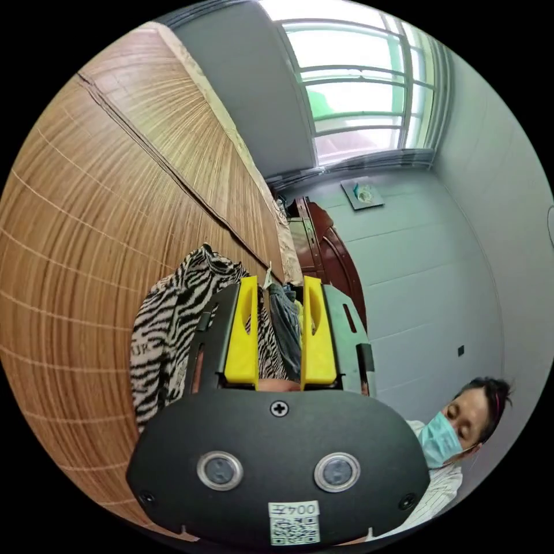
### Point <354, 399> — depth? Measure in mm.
Roughly 47 millimeters.

